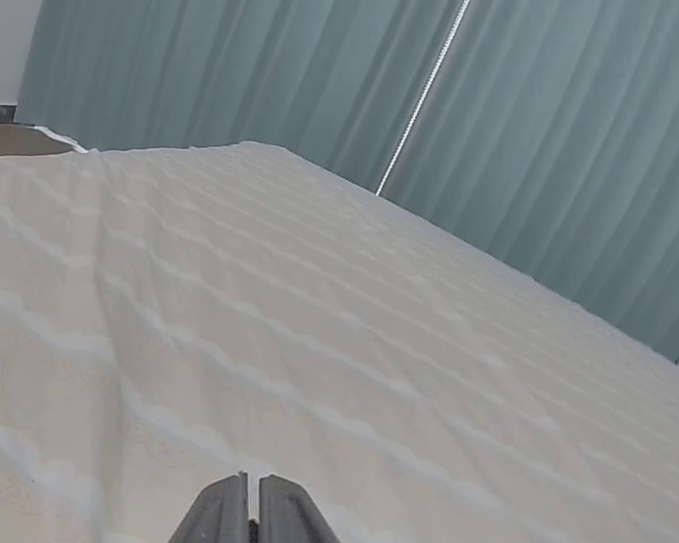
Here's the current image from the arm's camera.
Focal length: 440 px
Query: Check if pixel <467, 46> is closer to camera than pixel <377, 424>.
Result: No.
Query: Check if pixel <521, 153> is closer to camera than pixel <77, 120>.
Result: Yes.
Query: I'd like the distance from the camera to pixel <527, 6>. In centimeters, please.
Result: 122 cm.
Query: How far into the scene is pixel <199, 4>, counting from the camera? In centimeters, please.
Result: 136 cm.
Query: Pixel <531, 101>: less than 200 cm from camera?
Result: Yes.
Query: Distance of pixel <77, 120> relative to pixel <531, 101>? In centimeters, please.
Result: 173 cm.
